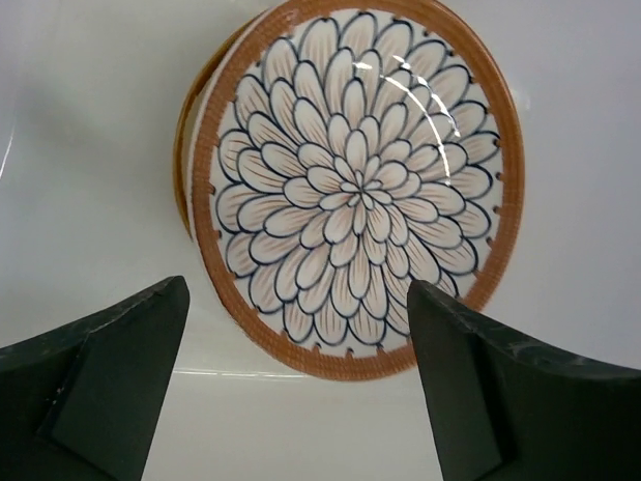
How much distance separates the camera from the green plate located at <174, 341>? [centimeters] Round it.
I can't see the green plate here.
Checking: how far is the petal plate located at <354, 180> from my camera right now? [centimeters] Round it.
Approximately 24 cm.
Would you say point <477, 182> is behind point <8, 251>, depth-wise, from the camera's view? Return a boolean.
True
